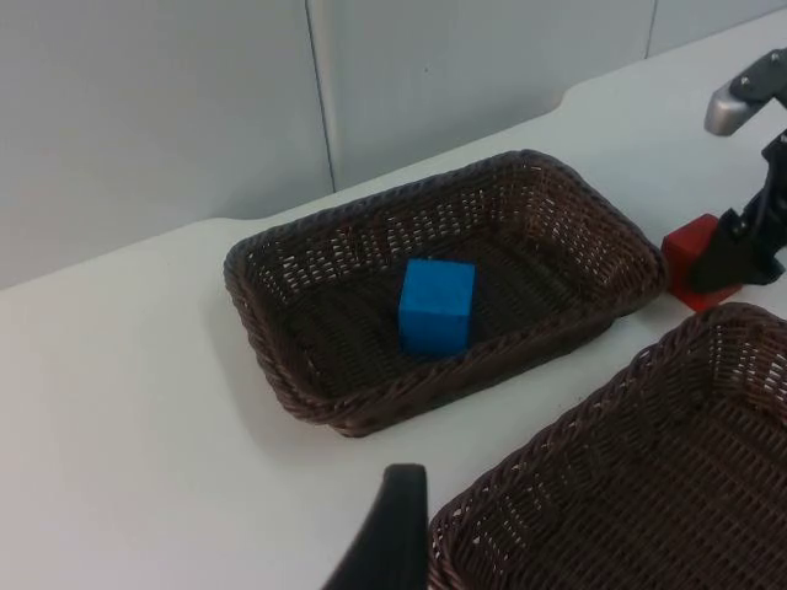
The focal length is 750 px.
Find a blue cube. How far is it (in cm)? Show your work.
Position in the image: (435, 301)
Edges: (430, 354), (439, 261)
Apparent size = √((439 − 430)² + (354 − 261)²) = 93 px
Real size ≈ 6.8 cm
Distance = focal length × real size ÷ apparent size = 750 × 6.8 ÷ 93 = 54.8 cm
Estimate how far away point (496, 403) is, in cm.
54.2
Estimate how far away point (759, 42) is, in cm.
88.7
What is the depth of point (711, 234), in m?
0.588
